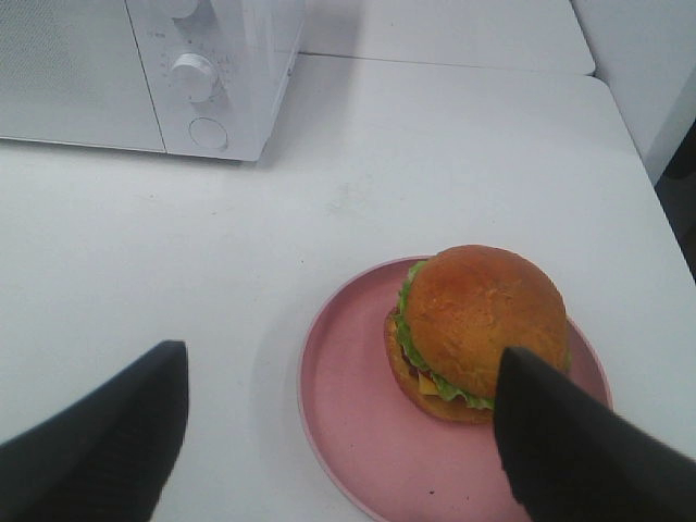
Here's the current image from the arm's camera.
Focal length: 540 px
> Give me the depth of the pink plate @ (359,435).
Its depth is about 362 millimetres.
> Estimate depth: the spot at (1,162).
Its depth is about 542 millimetres.
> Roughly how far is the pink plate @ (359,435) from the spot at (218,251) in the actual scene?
About 201 millimetres apart.
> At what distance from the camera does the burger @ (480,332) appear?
Looks like 309 millimetres.
